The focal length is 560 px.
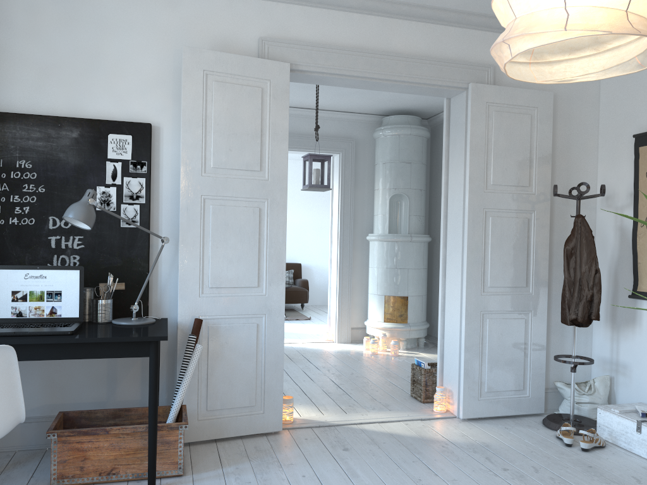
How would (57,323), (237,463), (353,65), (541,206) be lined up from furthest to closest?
(541,206) > (353,65) > (237,463) > (57,323)

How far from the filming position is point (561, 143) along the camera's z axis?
4.16 meters

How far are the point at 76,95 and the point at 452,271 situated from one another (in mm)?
2728

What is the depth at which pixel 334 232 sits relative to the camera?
6.98 meters

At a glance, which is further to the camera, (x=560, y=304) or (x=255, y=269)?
(x=560, y=304)

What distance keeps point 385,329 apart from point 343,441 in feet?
10.1

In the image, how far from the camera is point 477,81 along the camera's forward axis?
12.9ft

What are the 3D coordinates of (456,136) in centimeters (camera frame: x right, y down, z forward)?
(96, -85, 406)

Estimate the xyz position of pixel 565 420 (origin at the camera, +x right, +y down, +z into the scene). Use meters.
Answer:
(1.68, 1.16, 3.88)

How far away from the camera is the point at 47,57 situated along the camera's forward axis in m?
3.22

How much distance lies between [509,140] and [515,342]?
1433mm

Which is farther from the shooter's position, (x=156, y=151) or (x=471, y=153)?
(x=471, y=153)

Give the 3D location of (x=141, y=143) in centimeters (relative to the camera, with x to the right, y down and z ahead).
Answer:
(-108, -65, 331)

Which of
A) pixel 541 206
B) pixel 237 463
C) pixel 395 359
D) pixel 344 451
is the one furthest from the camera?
pixel 395 359

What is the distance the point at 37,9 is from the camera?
3.20 m

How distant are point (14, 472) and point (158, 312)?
1102 mm

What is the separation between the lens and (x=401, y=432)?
365 cm

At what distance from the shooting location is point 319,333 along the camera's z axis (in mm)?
7625

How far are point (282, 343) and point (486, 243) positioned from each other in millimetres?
1585

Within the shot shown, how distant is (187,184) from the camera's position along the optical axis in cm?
328

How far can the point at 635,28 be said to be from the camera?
0.98 m

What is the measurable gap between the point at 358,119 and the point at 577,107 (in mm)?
3096
